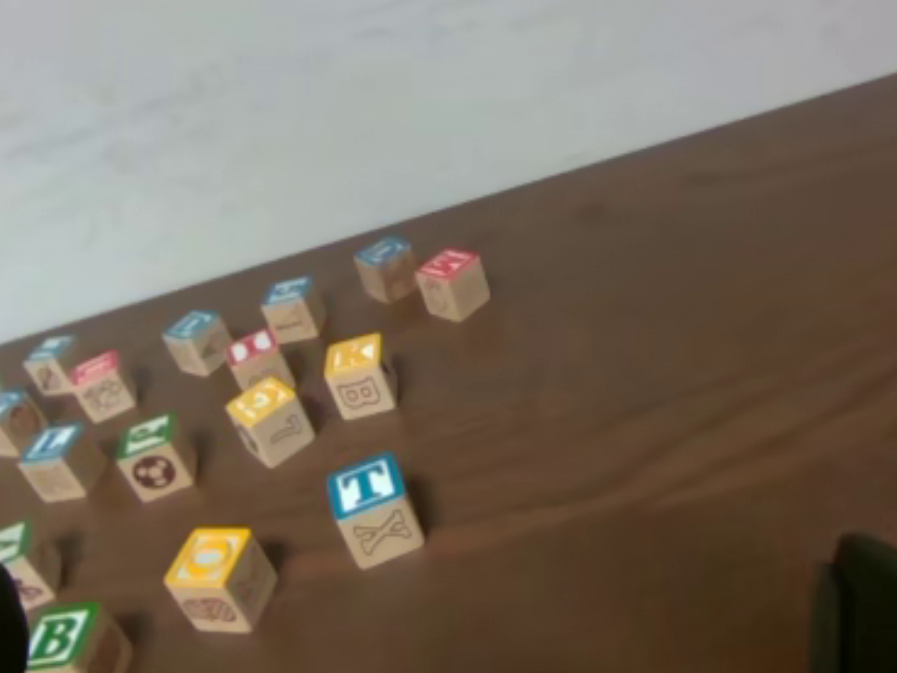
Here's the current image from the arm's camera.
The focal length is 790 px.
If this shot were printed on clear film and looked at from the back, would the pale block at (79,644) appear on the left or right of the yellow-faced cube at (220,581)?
Right

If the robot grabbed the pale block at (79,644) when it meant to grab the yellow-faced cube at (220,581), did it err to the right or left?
Left

